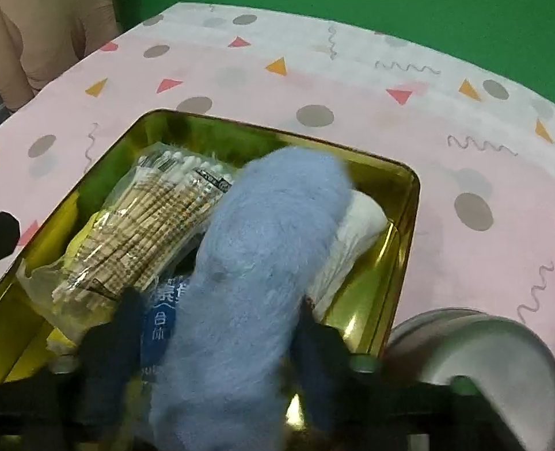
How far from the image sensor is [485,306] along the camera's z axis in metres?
0.179

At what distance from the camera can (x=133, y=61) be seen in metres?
0.355

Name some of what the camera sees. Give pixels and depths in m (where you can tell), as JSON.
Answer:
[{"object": "fluffy light-blue sock", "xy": [249, 303], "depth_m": 0.106}, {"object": "white sock", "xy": [353, 240], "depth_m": 0.170}, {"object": "gold metal tray", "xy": [404, 228]}, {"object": "steel bowl", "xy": [496, 366], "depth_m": 0.123}]

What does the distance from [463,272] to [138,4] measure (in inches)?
25.82

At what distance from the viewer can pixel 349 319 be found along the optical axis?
0.585ft

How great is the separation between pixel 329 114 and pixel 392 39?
0.173 meters

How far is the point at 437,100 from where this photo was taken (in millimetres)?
287

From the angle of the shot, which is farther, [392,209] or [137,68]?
[137,68]

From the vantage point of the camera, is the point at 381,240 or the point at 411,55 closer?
the point at 381,240

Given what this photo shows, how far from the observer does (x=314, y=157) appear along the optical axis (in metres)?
0.129

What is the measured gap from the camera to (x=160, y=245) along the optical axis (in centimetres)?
15.9

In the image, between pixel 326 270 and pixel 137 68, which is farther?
pixel 137 68

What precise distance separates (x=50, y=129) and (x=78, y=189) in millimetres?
173

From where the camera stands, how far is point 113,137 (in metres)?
0.273

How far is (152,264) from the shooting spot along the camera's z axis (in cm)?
15.5

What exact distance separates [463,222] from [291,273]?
0.520ft

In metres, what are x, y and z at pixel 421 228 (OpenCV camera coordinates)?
(0.092, 0.003, 0.212)

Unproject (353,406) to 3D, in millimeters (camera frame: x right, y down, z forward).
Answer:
(19, 41, 73)
